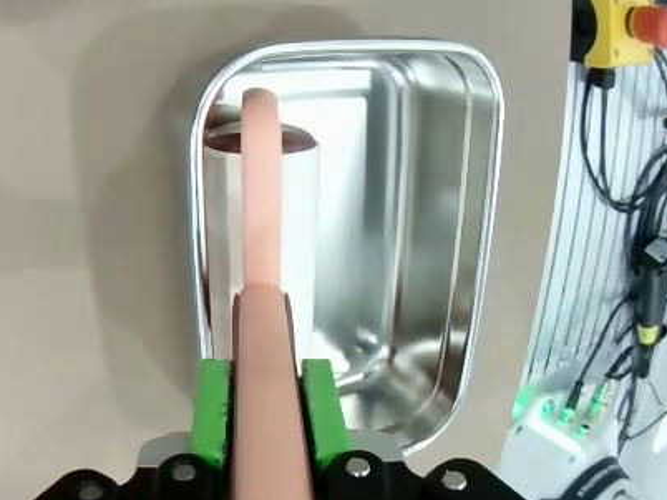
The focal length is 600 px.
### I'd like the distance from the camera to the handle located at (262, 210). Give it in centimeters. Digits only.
16.9

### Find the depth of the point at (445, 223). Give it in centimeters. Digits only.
26.5

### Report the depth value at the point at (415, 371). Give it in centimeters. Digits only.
29.9

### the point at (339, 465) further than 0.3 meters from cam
No.

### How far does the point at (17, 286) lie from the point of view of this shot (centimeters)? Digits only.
20.8

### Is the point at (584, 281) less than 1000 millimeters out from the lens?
Yes.

